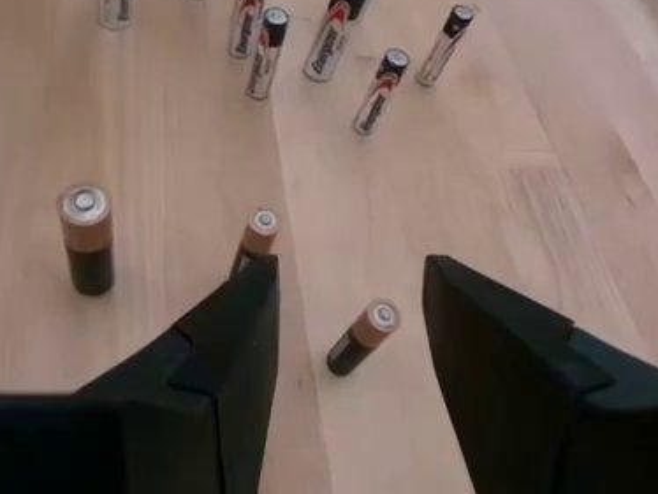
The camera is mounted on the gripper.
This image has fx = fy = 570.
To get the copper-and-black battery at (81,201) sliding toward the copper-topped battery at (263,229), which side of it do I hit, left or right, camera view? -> Left
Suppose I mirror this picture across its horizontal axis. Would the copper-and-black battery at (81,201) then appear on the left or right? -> Left
